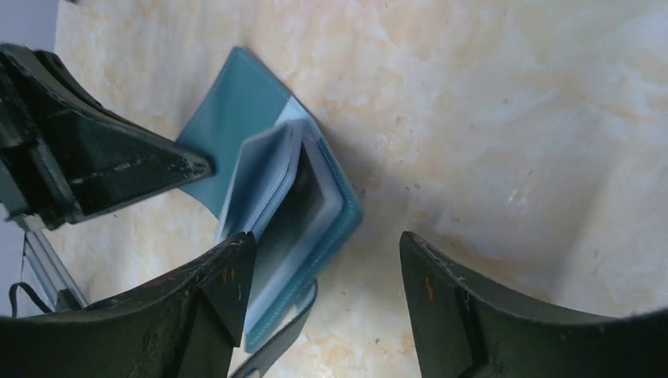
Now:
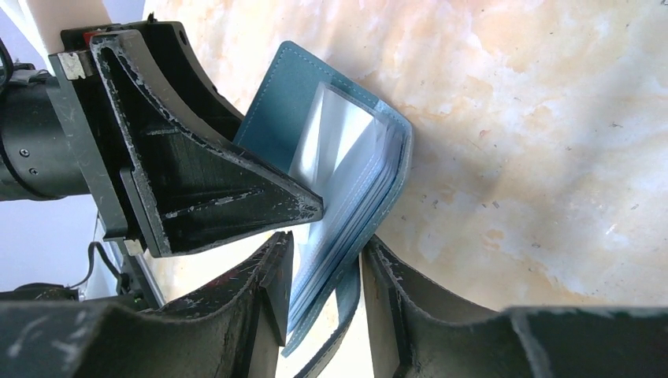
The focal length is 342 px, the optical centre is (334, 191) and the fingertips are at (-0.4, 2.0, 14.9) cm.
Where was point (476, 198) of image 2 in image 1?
[399, 182]
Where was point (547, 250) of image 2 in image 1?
[465, 223]
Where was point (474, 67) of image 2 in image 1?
[385, 59]
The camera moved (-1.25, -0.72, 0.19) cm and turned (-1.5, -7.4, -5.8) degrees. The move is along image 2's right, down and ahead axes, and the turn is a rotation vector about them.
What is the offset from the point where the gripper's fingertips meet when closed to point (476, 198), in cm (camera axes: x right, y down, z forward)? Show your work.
Match in image 1: (399, 182)
Lens distortion: small
With the camera's turn undone = (399, 182) rotated by (1.5, 7.4, 5.8) degrees = (447, 182)
Disparity in x = 447 − 476 = -29 px
Pixels from centre = 447 − 334 = 113 px
Depth = (focal length × move right − pixels from centre × move ahead) ÷ disparity = (342 × (-1.25) − 113 × 0.19) ÷ (-29) = (-427.5 − 21.47) ÷ (-29) = -448.97 ÷ (-29) = 15.5 cm
Right of the camera = (x − centre x) × depth ÷ focal length = (476 − 334) × 15.5 ÷ 342 = 6.4 cm
Down from the camera = (y − centre y) × depth ÷ focal length = (198 − 191) × 15.5 ÷ 342 = 0.3 cm
From the fingertips = (right, down, depth) − fingertips = (6.4, 0.3, 15.5) − (-0.4, 2.0, 14.9) = (6.8, -1.7, 0.6) cm
Would the fingertips close on that exact spot? no
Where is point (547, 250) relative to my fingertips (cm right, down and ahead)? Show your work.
Match in image 1: (465, 223)
Lens distortion: small
With the camera's turn undone = (465, 223) rotated by (1.5, 7.4, 5.8) degrees = (514, 232)
Disparity in x = 514 − 547 = -33 px
Pixels from centre = 514 − 334 = 180 px
Depth = (focal length × move right − pixels from centre × move ahead) ÷ disparity = (342 × (-1.25) − 180 × 0.19) ÷ (-33) = (-427.5 − 34.2) ÷ (-33) = -461.7 ÷ (-33) = 14.0 cm
Right of the camera = (x − centre x) × depth ÷ focal length = (547 − 334) × 14.0 ÷ 342 = 8.7 cm
Down from the camera = (y − centre y) × depth ÷ focal length = (250 − 191) × 14.0 ÷ 342 = 2.4 cm
From the fingertips = (right, down, depth) − fingertips = (8.7, 2.4, 14.0) − (-0.4, 2.0, 14.9) = (9.1, 0.4, -0.9) cm
Would the fingertips close on that exact spot? no
